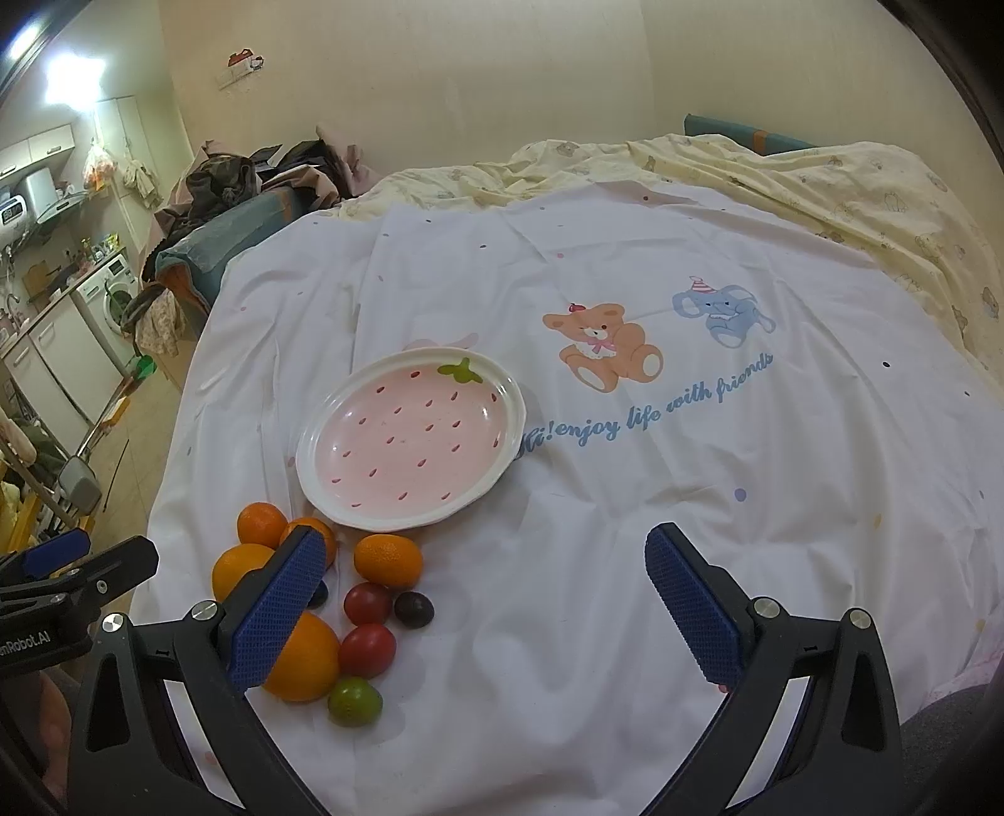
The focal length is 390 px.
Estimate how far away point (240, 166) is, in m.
0.62
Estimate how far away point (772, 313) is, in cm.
33.9
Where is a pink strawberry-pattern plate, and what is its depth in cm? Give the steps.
Position in the image: (314, 465)
Endpoints: (304, 494), (517, 386)
Size in pixels = sqrt((517 - 304)^2 + (494 - 386)^2) = 239 px
Real size ≈ 19.6 cm
Distance = focal length * real size / size in pixels = 390 * 19.6 / 239 = 32.0 cm
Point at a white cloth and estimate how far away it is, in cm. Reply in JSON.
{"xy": [691, 503], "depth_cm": 24.0}
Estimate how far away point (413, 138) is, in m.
1.21
